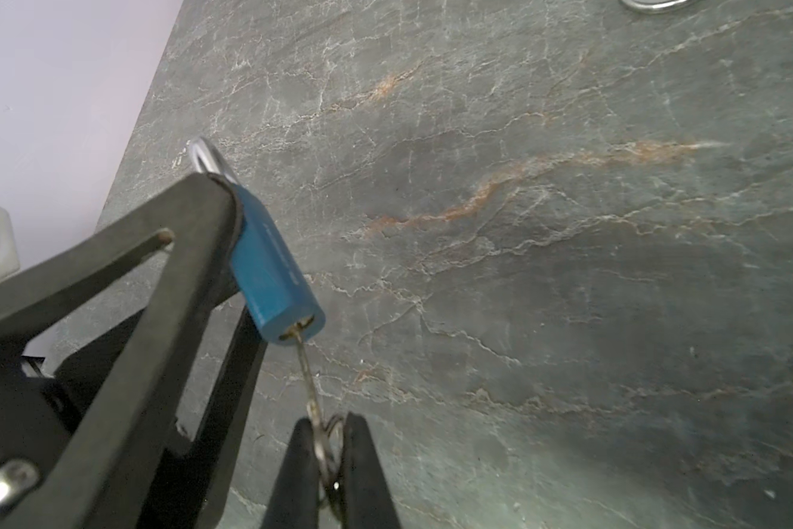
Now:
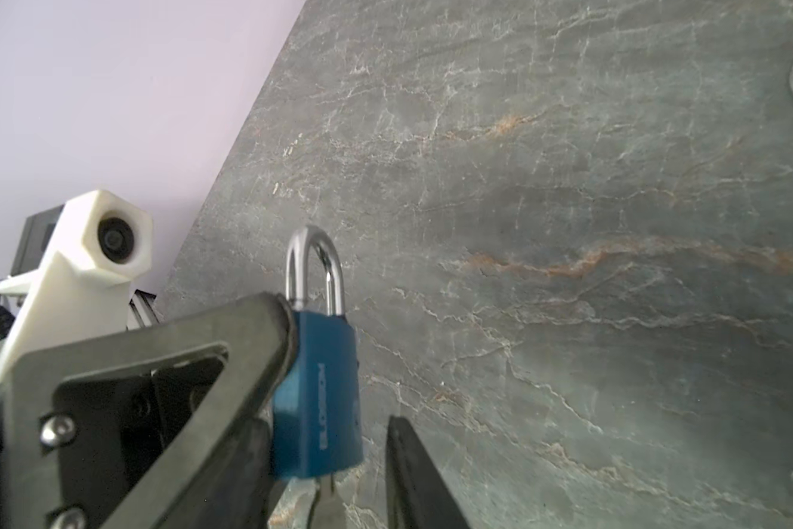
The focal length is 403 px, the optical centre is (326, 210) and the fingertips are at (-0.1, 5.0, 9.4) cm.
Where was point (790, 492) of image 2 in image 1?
[693, 368]
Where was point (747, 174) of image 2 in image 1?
[600, 81]
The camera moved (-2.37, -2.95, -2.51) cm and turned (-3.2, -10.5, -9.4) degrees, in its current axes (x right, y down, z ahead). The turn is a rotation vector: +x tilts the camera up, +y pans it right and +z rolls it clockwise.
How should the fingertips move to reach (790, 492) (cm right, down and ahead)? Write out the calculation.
Match in image 1: (693, 368)
Lens distortion: small, but non-square pixels can throw off triangulation
Depth ≈ 15.5 cm
Right of the camera ≈ 17.9 cm
Down from the camera ≈ 10.2 cm
Offset = (right, down, depth) - fingertips = (17.9, 10.2, 15.5) - (-0.1, 5.0, 9.4) = (18.0, 5.2, 6.1) cm
Between the fingers? no
